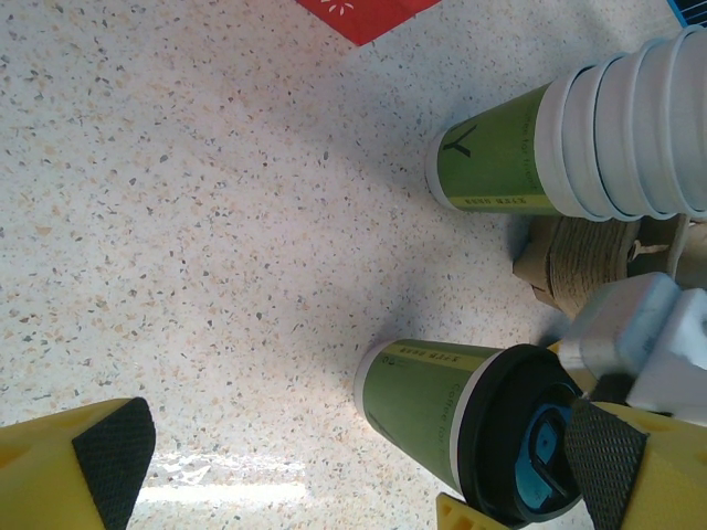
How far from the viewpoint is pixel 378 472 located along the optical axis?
11.77 inches

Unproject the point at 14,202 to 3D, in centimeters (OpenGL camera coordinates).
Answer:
(-14.3, 2.6, -18.0)

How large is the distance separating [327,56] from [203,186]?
114mm

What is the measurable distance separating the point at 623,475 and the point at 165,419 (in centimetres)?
20.7

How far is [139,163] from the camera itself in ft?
0.679

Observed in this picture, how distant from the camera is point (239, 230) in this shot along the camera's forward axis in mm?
236

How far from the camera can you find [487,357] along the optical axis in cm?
21.6

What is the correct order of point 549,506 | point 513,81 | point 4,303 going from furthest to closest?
point 513,81
point 549,506
point 4,303

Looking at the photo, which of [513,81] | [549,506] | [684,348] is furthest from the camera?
[513,81]

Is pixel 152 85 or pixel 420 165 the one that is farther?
pixel 420 165

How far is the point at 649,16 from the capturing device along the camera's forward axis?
1.710ft

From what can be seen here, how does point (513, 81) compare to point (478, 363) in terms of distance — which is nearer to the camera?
point (478, 363)

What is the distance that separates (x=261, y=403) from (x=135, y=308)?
0.088 m

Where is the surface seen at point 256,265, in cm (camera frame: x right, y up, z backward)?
(-5.4, -0.1, -24.3)

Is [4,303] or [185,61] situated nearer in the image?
[4,303]

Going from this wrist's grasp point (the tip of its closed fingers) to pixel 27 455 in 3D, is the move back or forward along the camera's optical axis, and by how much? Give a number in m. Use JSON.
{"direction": "back", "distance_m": 0.027}

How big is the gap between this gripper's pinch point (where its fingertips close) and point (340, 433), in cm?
20.2

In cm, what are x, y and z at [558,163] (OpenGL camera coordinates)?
(10.7, 5.3, -22.4)

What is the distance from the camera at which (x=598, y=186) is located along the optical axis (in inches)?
8.49

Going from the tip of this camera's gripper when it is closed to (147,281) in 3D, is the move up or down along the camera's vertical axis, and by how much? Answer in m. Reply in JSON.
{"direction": "up", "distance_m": 0.026}

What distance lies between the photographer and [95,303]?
19.8 cm

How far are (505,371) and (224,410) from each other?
0.488ft

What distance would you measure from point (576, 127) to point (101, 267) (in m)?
0.241

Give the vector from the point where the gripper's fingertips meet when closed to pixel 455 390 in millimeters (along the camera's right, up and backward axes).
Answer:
(49, -27, -116)

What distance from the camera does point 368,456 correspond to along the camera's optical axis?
0.293 metres

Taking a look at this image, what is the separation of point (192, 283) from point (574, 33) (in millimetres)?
438

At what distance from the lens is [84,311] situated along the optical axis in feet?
0.642
